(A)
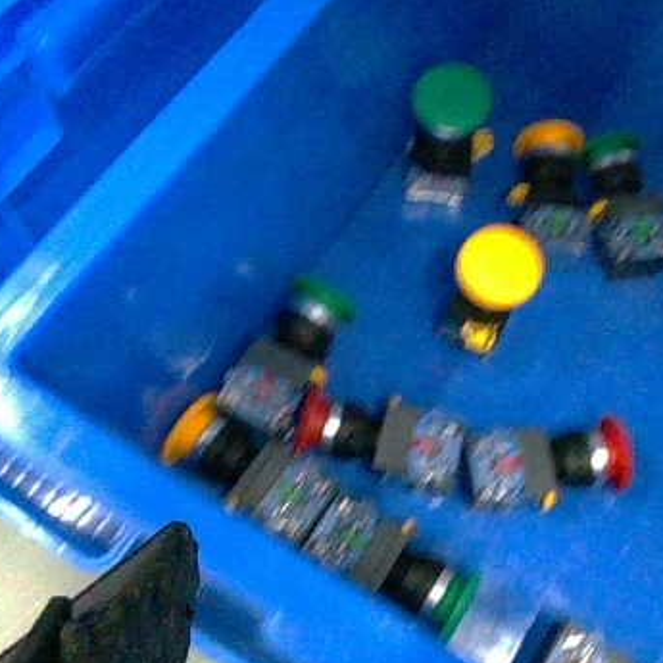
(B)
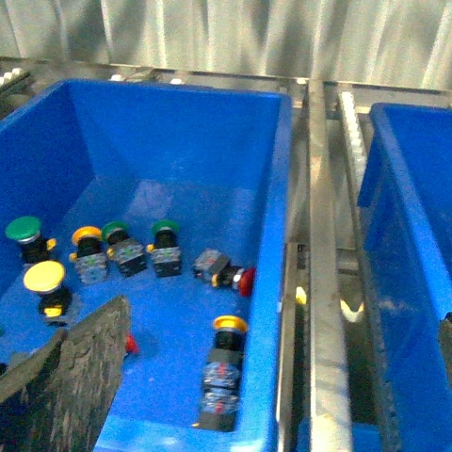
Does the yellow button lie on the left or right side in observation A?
Right
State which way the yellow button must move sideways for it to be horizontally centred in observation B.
Right
